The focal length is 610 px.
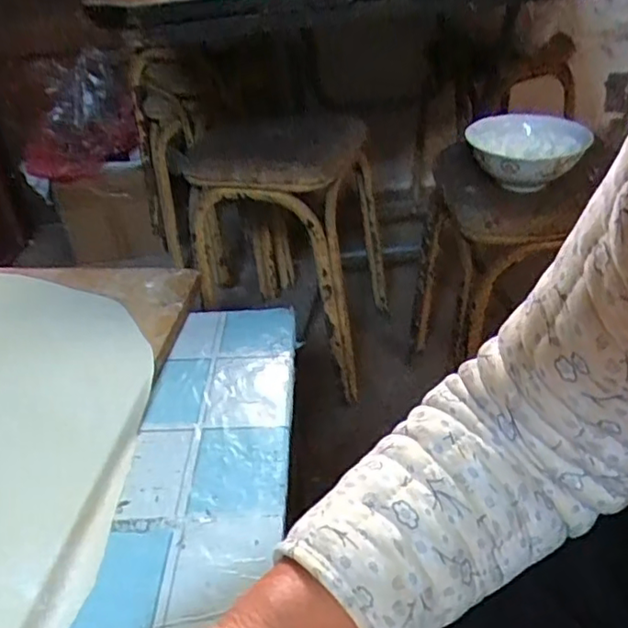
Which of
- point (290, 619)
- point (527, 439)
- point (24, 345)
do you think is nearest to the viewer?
point (290, 619)

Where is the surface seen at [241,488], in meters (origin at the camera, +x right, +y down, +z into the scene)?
(-0.060, 0.145, 0.505)

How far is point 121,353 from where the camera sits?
64.8 cm

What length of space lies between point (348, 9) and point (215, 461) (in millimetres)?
564

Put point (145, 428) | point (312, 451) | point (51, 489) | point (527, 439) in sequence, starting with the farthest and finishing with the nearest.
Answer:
point (312, 451), point (145, 428), point (51, 489), point (527, 439)

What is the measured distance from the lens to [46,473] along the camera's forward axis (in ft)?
1.690

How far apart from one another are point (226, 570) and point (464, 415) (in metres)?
0.215

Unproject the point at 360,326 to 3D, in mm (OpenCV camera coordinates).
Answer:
(114, 31, 1508)

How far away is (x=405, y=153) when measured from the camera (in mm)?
1659

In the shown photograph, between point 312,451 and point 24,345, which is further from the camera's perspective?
point 312,451

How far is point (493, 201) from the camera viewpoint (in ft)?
2.671

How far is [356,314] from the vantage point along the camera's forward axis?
4.885 feet

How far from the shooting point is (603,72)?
1.623m

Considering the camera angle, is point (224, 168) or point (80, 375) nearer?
point (80, 375)

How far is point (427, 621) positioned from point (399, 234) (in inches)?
56.70

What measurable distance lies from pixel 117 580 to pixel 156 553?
33mm

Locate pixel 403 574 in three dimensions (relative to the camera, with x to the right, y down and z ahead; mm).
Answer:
(45, 130, 305)

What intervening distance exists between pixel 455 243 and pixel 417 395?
0.923ft

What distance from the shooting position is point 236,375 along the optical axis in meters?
0.616

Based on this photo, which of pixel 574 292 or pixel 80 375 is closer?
pixel 574 292

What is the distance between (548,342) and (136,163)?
62.72 inches

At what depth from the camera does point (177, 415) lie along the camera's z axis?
58.4 centimetres

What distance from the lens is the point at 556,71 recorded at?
1.319 meters
